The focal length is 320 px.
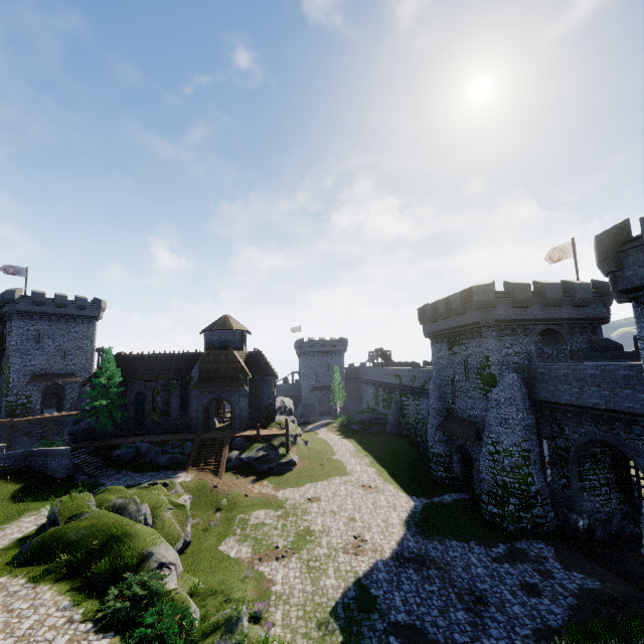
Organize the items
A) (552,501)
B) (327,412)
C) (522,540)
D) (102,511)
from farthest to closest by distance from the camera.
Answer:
(327,412), (552,501), (522,540), (102,511)

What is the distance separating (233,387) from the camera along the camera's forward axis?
35781 mm

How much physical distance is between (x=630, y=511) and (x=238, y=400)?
110ft

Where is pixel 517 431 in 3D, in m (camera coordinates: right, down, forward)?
(13.69, 7.64, 22.53)

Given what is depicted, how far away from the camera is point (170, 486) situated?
24.9 metres

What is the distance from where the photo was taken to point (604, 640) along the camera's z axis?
13094 mm

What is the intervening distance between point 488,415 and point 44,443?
42.8 metres

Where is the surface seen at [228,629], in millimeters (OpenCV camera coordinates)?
(-3128, 10330, 10820)

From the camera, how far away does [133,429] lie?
37188 millimetres

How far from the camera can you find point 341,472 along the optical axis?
109 feet

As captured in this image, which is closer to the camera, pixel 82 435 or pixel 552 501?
pixel 552 501

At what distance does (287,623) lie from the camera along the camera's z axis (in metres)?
14.0

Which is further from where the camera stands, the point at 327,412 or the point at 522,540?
the point at 327,412

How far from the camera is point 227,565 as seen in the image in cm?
1819

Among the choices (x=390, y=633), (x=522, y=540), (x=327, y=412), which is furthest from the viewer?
(x=327, y=412)

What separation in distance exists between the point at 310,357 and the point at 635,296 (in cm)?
6220

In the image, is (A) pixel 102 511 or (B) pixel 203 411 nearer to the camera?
(A) pixel 102 511

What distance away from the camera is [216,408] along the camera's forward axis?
46438 millimetres

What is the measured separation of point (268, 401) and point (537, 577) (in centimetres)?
2921

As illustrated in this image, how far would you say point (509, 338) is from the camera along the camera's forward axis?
24484 millimetres

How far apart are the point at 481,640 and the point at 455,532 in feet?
28.5

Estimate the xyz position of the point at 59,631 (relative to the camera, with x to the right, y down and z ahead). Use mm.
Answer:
(-8713, 10285, 10703)

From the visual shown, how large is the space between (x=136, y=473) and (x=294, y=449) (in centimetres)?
1589
